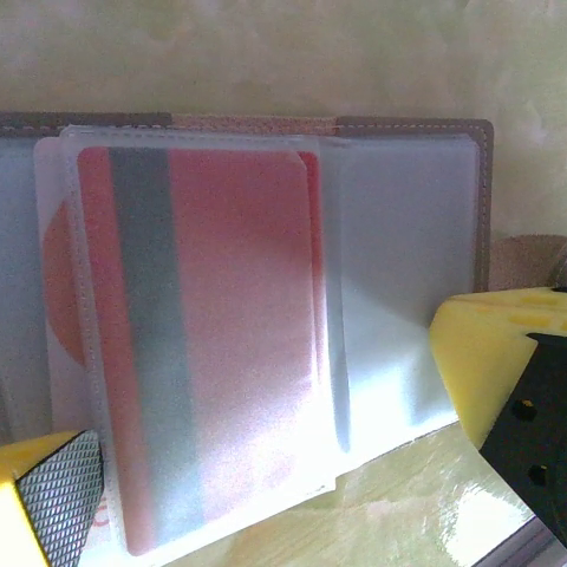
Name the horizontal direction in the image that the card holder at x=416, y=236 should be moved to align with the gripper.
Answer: Left.
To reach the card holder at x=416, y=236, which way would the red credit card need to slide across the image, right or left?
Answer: Right.
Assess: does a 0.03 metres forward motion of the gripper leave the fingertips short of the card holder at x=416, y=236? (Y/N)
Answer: Y.
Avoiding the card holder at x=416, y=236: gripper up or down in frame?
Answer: Down.
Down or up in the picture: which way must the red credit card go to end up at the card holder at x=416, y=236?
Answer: Up.
